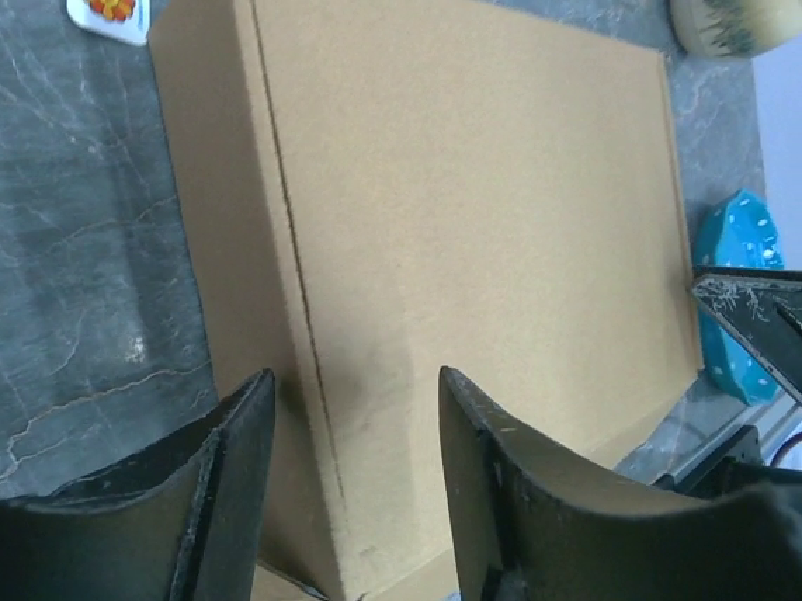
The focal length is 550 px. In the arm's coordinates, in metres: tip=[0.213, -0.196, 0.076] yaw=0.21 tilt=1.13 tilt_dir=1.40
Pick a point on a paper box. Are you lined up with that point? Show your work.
Paper box: pixel (427, 174)
Spot straight below the gripper: (346, 382)
Offset right in the image ≈ 0.031 m
Offset up in the image ≈ 0.066 m
Image right, in the arm's axes = (cos(yaw), sin(yaw)) = (cos(0.21), sin(0.21)) = (0.978, 0.208)
Image up, in the arm's axes = (-sin(yaw), cos(yaw)) = (-0.208, 0.978)
Move = offset right × image right + offset up × image up = 0.031 × (0.978, 0.208) + 0.066 × (-0.208, 0.978) = (0.017, 0.071) m
New position = tip + move = (0.213, -0.196) + (0.017, 0.071) = (0.230, -0.125) m
Length of the move = √(0.017² + 0.071²) = 0.073 m
Lined up (within 0.02 m)? 0.073 ≥ 0.02, so no
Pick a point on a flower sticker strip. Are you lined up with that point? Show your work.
Flower sticker strip: pixel (108, 6)
Spot straight below the gripper: (346, 382)
Offset right in the image ≈ -0.054 m
Offset up in the image ≈ 0.119 m
Image right, in the arm's axes = (cos(yaw), sin(yaw)) = (cos(0.21), sin(0.21)) = (0.978, 0.208)
Image up, in the arm's axes = (-sin(yaw), cos(yaw)) = (-0.208, 0.978)
Move = offset right × image right + offset up × image up = -0.054 × (0.978, 0.208) + 0.119 × (-0.208, 0.978) = (-0.078, 0.105) m
New position = tip + move = (0.213, -0.196) + (-0.078, 0.105) = (0.135, -0.091) m
Length of the move = √((-0.078)² + 0.105²) = 0.131 m
Lined up (within 0.02 m)? 0.131 ≥ 0.02, so no
